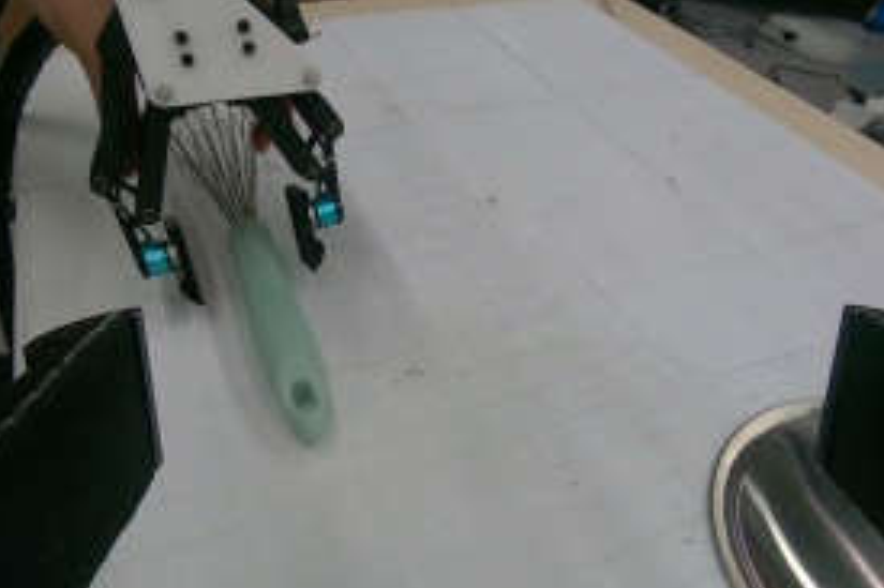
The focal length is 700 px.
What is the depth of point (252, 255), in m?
0.328
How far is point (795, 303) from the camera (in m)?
0.355
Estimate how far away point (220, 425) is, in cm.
28.5
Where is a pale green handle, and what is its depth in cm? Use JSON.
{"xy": [281, 332], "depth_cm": 29.6}
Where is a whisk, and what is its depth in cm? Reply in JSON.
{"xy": [229, 130], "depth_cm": 45.4}
